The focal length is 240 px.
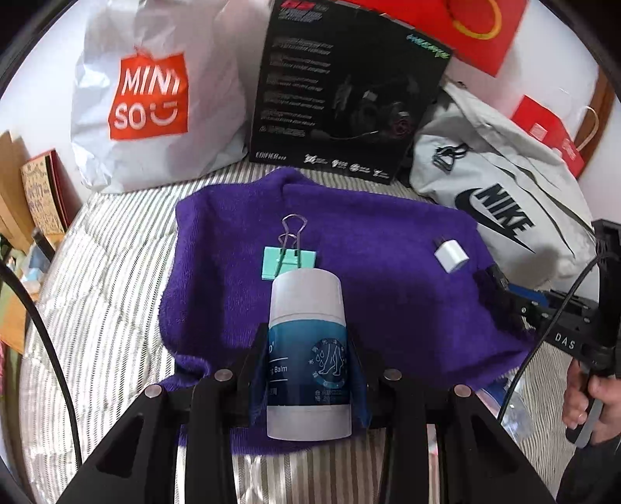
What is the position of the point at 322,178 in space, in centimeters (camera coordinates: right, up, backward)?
(2.0, 11.9, -29.9)

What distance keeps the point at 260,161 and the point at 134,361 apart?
269 mm

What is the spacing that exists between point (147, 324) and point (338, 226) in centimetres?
19.9

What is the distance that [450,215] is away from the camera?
0.263 m

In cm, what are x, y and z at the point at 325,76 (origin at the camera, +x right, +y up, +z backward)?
(2.0, 20.9, -19.5)

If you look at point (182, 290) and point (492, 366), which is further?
point (492, 366)

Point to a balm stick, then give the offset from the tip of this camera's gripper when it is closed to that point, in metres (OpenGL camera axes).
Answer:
[306, 348], offset (0.000, 0.005, 0.045)

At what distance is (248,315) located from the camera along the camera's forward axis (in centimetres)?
17.1

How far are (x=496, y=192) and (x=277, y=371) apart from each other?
332mm

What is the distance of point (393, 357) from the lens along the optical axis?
0.570ft

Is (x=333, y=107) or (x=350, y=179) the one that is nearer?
(x=333, y=107)

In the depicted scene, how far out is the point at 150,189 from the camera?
0.760ft

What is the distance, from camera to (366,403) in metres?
0.065

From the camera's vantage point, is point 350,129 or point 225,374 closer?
point 225,374

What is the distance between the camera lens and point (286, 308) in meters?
0.097

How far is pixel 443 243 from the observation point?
0.242 metres

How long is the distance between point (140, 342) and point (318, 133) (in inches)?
11.30

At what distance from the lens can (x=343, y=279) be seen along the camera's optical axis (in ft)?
0.677
